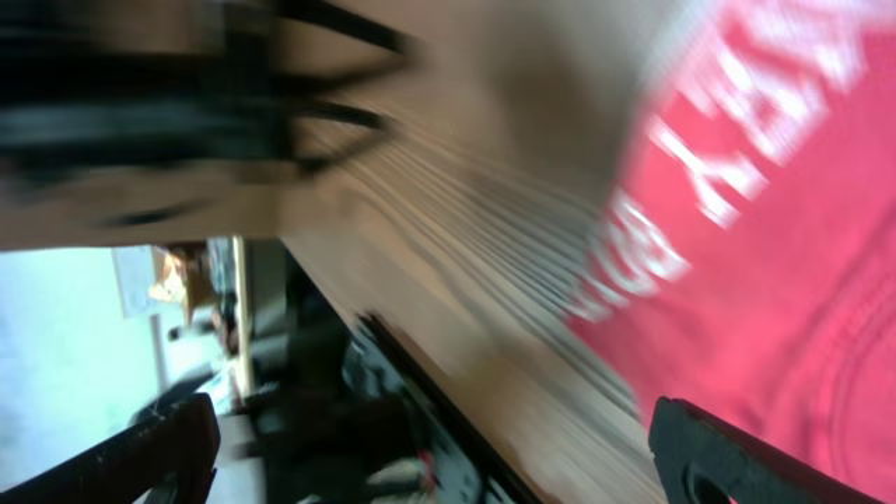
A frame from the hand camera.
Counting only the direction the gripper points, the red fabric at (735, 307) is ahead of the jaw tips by 99 mm.
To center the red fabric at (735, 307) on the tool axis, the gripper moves 128 mm right and 33 mm down.
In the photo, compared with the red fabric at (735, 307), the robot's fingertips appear lower.
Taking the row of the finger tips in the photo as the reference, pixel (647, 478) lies below it.
